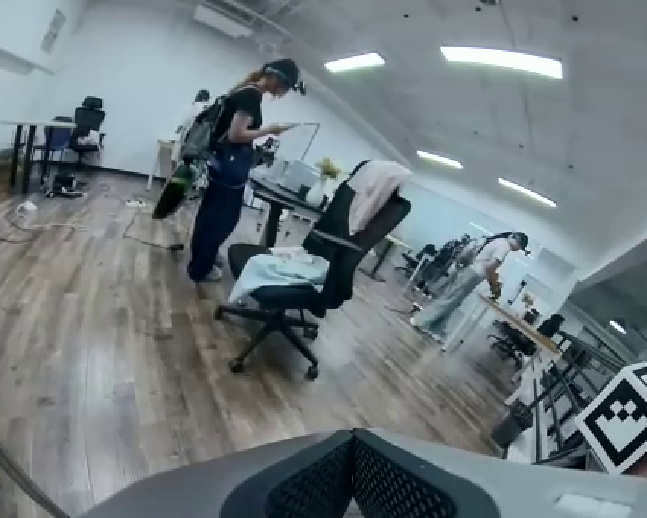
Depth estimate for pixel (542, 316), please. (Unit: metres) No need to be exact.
3.81 m.

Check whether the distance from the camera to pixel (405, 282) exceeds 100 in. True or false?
True.

